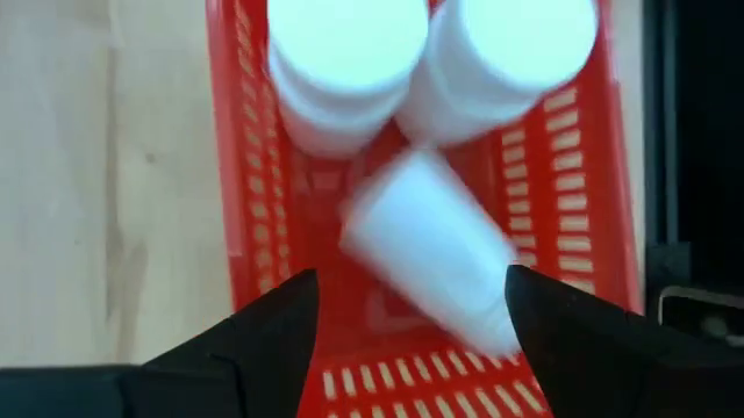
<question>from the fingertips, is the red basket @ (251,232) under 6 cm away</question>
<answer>yep</answer>
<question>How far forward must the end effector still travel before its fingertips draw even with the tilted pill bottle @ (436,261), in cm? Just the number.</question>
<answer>0.9</answer>
